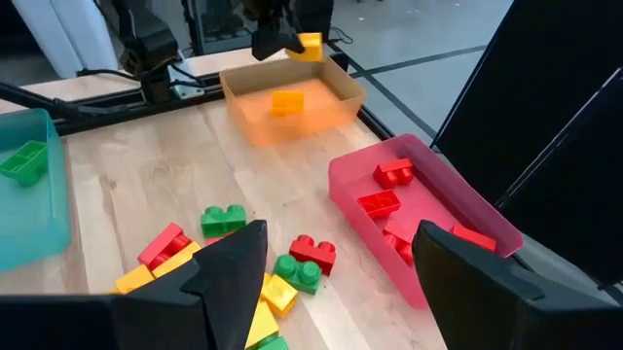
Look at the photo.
**Question:** Camera distance of the spot at pixel 591,121?
**Answer:** 1152 mm

**Question:** What's the distance from my viewpoint to the spot at pixel 448,267?
**Answer:** 82 mm

**Question:** Who's farther from the camera here, the spot at pixel 258,323 or the spot at pixel 74,93?
**Answer:** The spot at pixel 74,93

**Question:** Which sits closer to the camera, the spot at pixel 433,63 or the spot at pixel 302,119, in this frame?
**Answer:** The spot at pixel 302,119

